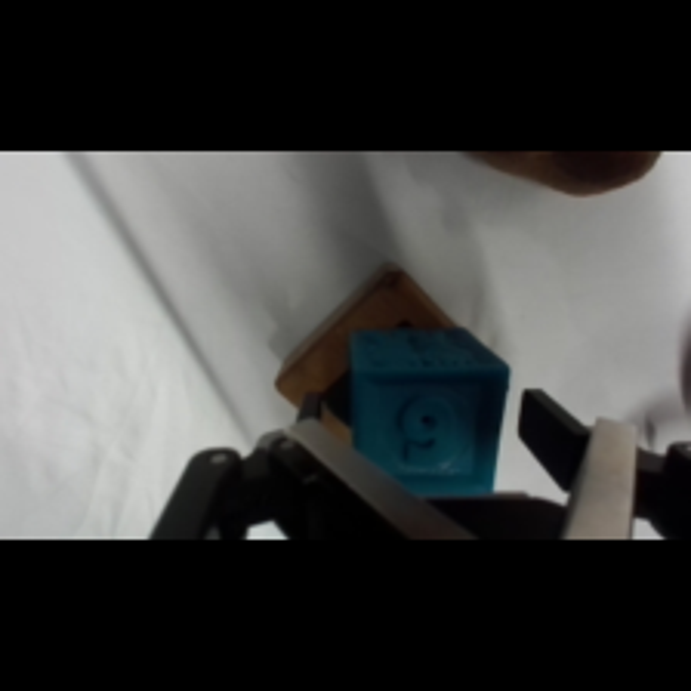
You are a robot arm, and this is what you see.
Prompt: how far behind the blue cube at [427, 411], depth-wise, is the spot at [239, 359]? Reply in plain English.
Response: The front-to-back separation from the blue cube at [427, 411] back to the spot at [239, 359] is 0.084 m.

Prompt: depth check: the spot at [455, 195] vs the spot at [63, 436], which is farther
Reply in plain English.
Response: As for the spot at [455, 195] and the spot at [63, 436], the farther away is the spot at [63, 436].

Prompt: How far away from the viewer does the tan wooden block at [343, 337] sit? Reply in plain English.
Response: Relative to the camera, the tan wooden block at [343, 337] sits at a depth of 0.185 m.

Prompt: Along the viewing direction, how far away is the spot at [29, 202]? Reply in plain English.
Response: The depth at the spot at [29, 202] is 0.200 m.

